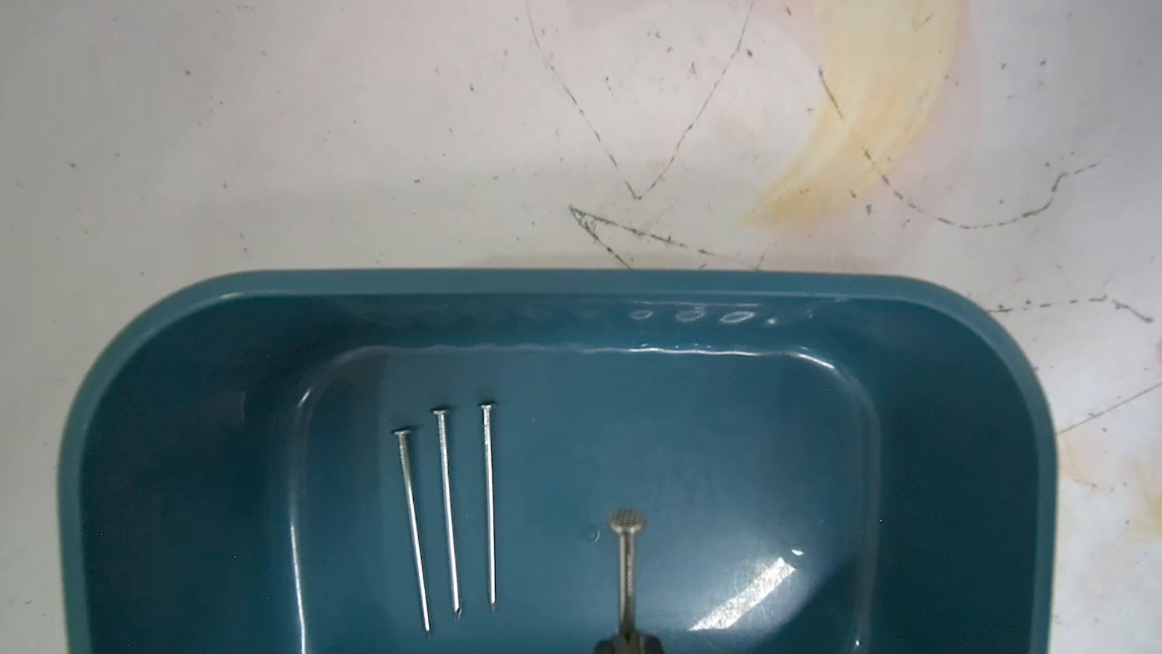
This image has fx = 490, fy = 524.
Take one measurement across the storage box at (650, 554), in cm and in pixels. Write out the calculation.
Physical size ≈ 24.3 cm
Edge pixels: (61, 554), (1053, 554)
Size in pixels = 1053 − 61 = 992 px
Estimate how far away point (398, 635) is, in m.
0.183
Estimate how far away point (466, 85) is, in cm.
17.3
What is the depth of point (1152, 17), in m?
0.187
